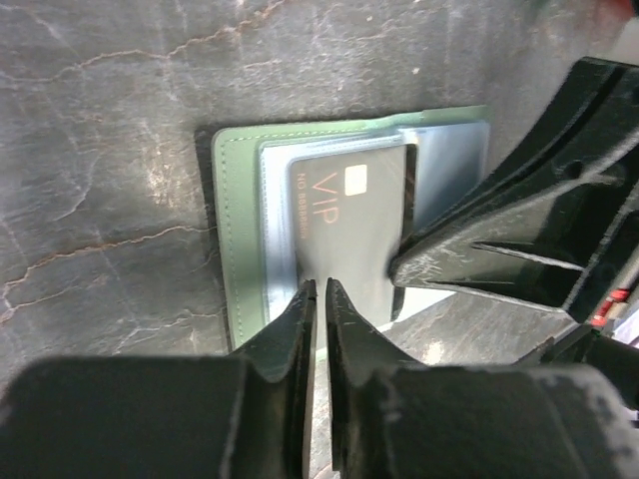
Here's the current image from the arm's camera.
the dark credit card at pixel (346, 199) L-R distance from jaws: right 11 mm
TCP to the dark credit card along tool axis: 30 mm
